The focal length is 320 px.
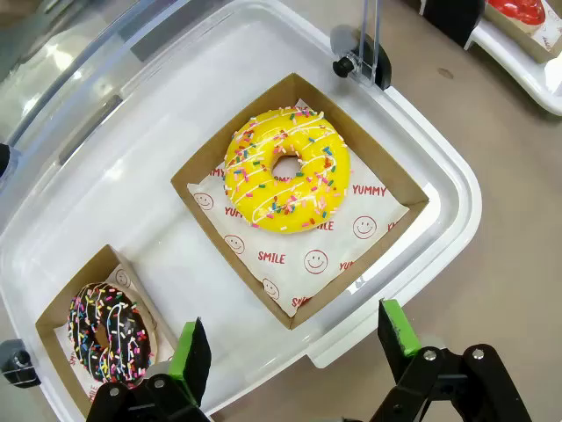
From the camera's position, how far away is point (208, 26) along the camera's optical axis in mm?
276

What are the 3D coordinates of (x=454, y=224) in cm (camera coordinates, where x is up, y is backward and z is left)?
(-0.7, -20.5, -12.5)

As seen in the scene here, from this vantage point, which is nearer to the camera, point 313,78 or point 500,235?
point 500,235

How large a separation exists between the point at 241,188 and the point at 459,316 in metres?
0.20

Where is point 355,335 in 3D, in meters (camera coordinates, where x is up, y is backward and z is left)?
(-0.083, -0.204, -0.051)

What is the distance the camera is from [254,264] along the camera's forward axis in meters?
0.24

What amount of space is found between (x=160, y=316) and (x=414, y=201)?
0.717 ft

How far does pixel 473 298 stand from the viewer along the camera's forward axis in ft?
0.71

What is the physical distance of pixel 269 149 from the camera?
0.22 meters

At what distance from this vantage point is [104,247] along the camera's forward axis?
0.23 m

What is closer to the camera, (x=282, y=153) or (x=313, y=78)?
(x=282, y=153)

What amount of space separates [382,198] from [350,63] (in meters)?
0.10

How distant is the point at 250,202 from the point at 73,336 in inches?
7.79

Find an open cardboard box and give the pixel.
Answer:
[361, 262]

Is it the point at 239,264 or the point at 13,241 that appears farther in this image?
the point at 13,241

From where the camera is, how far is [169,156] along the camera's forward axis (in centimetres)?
27.3

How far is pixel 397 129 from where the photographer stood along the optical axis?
230 mm

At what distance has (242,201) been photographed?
0.22m

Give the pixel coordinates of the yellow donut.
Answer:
(284, 170)
